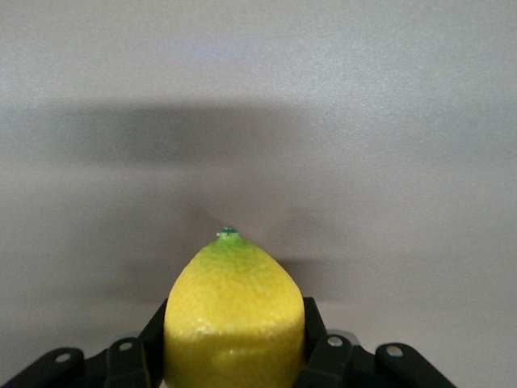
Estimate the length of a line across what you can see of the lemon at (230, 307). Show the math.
Actual size ≈ 5.3 cm
Edges: (166, 307), (303, 307)
Apparent size = 303 - 166 = 137 px
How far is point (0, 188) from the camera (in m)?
0.17
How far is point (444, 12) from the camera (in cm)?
14.6
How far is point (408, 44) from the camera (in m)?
0.15
